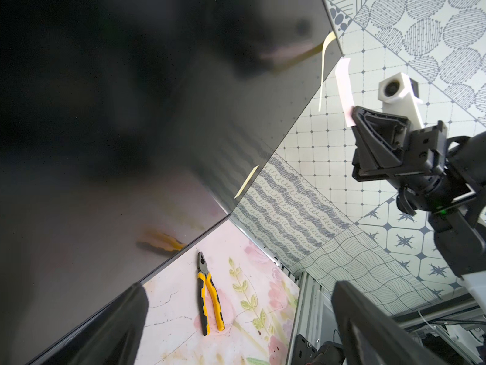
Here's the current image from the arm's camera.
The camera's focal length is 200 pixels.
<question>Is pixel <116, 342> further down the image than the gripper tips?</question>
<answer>Yes.</answer>
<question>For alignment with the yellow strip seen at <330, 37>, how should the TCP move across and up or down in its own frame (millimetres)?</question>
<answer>93 mm right and 114 mm up, roughly.</answer>
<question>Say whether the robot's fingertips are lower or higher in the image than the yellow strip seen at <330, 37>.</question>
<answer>The robot's fingertips are lower in the image.</answer>
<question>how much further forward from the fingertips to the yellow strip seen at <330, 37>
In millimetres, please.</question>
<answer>187 mm more.</answer>
